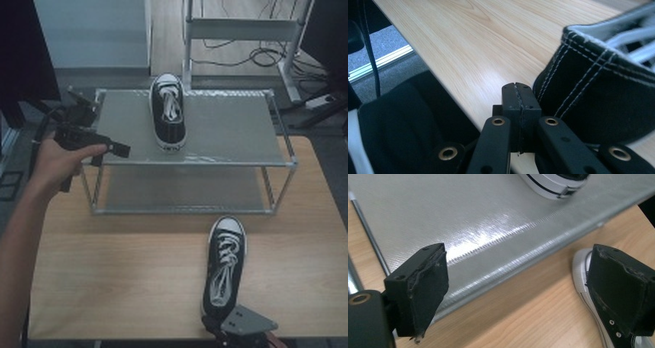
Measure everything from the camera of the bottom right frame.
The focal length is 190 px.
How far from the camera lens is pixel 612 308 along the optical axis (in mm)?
84

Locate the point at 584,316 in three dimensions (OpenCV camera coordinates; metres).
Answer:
(0.170, 0.113, 0.372)

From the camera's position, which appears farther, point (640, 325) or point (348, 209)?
point (348, 209)

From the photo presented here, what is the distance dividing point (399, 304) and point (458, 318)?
0.251m

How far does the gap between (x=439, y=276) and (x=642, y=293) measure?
3.51 inches

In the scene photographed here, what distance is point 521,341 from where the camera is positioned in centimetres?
32.4

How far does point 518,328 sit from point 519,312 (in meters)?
0.028

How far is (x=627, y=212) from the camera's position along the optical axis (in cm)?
50.7

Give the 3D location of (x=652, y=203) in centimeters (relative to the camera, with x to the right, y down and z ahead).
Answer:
(47.4, -18.0, 55.4)

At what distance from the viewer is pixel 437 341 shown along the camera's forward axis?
29.0 cm

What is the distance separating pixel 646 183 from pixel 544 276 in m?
0.226

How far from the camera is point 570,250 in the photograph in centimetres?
41.2

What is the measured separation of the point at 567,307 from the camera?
36.8 centimetres

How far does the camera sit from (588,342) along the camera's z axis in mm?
358

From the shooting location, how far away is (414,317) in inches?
2.91

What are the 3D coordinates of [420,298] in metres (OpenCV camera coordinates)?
(-0.033, 0.016, 0.077)

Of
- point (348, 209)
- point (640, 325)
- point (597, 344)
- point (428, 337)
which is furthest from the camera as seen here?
point (597, 344)

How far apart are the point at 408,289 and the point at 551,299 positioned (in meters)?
0.329

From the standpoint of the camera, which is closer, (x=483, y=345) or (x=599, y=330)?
(x=483, y=345)

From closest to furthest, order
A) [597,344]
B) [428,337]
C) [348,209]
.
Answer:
1. [428,337]
2. [348,209]
3. [597,344]

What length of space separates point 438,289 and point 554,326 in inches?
12.12

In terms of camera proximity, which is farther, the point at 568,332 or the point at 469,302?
the point at 568,332

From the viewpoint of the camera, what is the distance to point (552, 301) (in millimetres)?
363
